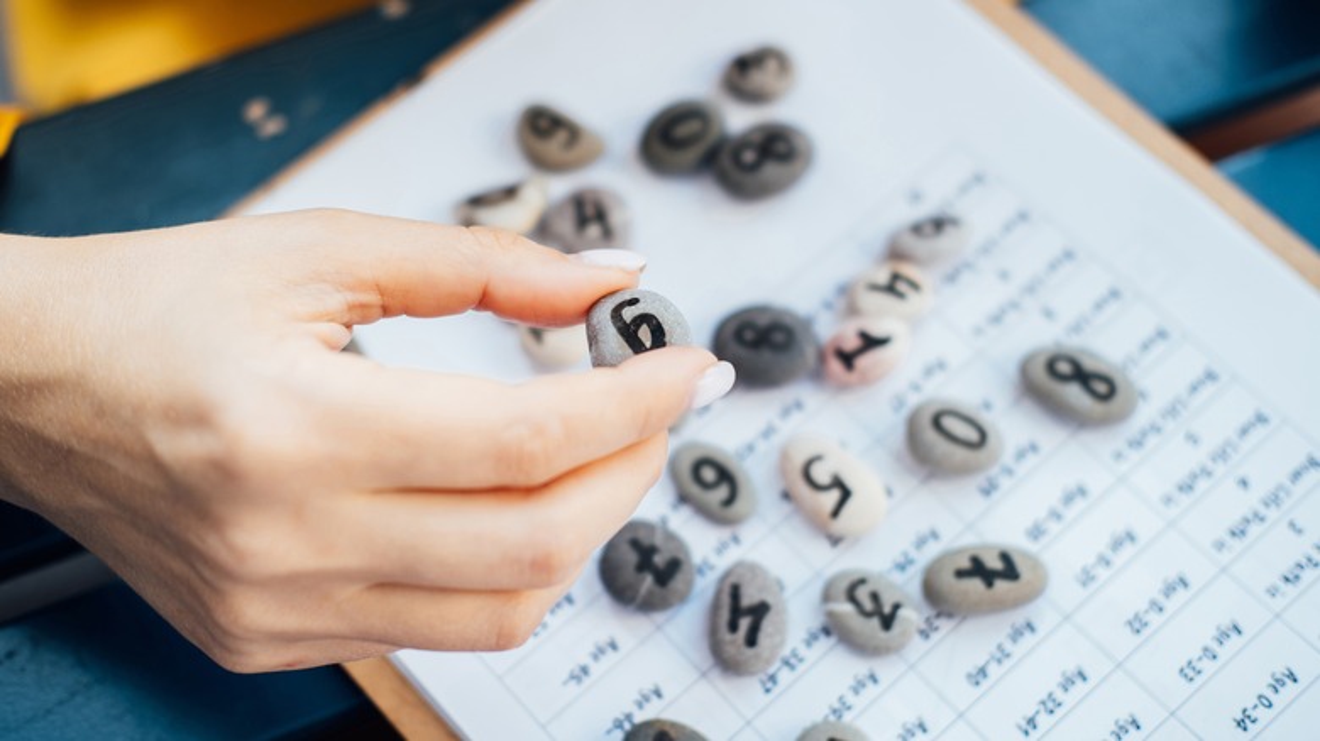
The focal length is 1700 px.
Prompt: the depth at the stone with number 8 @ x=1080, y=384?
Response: 16.0 inches.

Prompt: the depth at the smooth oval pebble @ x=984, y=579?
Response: 15.3 inches.

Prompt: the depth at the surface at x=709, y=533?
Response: 15.9 inches.

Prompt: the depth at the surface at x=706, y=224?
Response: 17.4 inches.

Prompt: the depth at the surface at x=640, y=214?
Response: 17.4 inches.

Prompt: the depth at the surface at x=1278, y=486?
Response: 15.8 inches.

